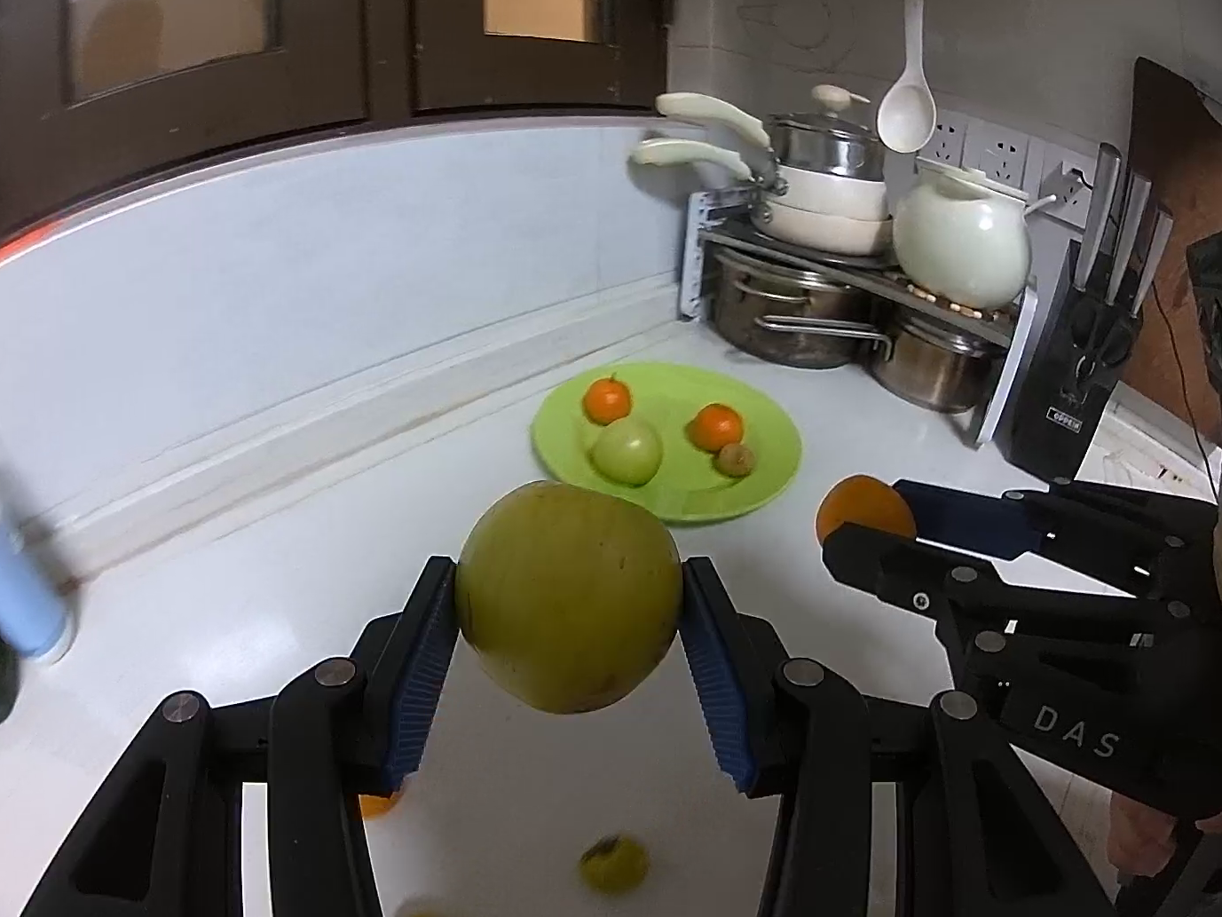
In terms of distance to the camera, between the yellow-green round fruit at pixel (566, 578) and the lime-green shallow plastic plate the larger belongs to the lime-green shallow plastic plate.
The real width of the yellow-green round fruit at pixel (566, 578) is roughly 4 cm.
